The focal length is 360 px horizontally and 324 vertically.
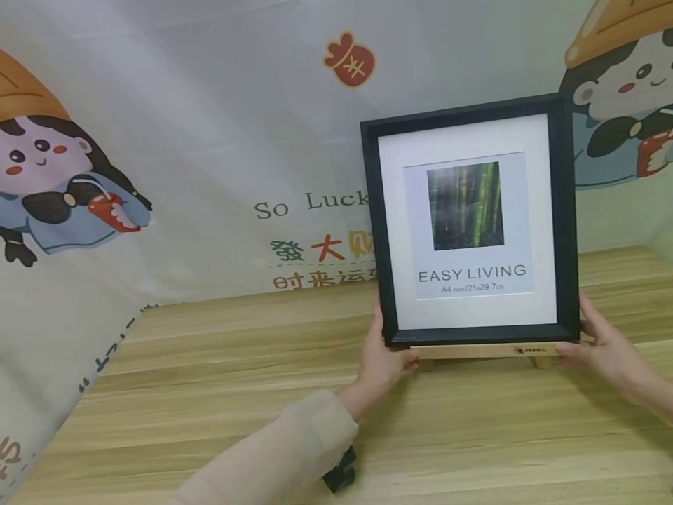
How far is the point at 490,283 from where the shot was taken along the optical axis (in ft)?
1.549

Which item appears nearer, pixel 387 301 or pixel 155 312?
pixel 387 301

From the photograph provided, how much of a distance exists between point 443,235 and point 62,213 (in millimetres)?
573

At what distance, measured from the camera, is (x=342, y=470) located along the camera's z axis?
1.200 ft

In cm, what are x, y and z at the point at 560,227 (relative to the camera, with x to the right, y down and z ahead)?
(27.1, -3.3, 44.0)

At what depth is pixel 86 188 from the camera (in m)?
0.580

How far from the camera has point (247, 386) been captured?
54.3 centimetres

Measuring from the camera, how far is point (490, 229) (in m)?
0.460

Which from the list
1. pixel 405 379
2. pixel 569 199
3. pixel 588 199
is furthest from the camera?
pixel 588 199

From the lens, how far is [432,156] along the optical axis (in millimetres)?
459

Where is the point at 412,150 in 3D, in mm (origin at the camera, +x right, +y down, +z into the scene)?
(98, -146, 464)

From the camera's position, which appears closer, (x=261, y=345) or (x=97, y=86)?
(x=97, y=86)

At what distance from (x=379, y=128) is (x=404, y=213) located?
124 millimetres

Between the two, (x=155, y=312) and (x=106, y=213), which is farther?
(x=155, y=312)

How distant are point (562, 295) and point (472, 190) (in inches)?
7.23

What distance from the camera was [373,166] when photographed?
0.467 meters

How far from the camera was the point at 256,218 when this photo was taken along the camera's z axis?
58.5cm

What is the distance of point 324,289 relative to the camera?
2.413ft

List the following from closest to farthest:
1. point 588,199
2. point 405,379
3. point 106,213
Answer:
point 405,379 < point 106,213 < point 588,199

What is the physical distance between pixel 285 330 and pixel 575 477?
1.450ft

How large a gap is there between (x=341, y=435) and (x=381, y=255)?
0.238 meters

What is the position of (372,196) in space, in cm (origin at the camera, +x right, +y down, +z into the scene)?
(4.7, -8.2, 47.0)

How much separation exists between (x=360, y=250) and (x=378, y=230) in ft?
0.562
